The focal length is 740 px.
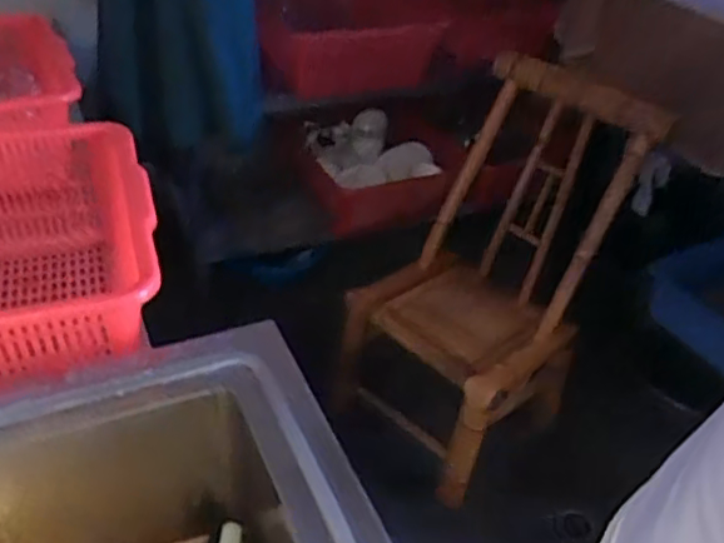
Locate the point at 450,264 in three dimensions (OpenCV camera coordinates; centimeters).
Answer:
(21.8, -1.7, 182.4)

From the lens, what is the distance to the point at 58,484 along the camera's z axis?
0.79m

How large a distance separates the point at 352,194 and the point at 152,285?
4.561 feet

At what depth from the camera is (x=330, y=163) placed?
2.42 meters

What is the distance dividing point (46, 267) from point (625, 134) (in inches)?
45.13

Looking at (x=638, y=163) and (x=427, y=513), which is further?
(x=427, y=513)

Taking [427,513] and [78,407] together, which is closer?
[78,407]

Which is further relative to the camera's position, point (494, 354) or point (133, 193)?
point (494, 354)

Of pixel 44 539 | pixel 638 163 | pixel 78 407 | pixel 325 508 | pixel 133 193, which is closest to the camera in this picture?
pixel 325 508

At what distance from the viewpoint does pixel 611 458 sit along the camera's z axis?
1.90m

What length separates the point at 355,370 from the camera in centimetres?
179.2

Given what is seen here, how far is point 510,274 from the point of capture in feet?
6.00

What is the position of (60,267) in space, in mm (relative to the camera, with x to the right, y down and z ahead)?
(-466, -7, 1144)

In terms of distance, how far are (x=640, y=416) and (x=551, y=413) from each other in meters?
0.24

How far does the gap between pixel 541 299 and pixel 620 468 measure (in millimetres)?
490

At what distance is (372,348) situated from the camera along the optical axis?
5.811 feet

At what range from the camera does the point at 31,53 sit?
149.0 centimetres

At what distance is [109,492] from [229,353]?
9.22 inches

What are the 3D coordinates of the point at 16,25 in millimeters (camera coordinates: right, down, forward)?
(-686, -490, 1469)

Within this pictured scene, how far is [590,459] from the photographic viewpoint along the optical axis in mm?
1894

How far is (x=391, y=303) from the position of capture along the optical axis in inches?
68.39

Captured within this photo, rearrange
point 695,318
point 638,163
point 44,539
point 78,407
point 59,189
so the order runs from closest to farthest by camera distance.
point 78,407, point 44,539, point 59,189, point 638,163, point 695,318

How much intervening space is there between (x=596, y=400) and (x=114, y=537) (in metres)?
1.29
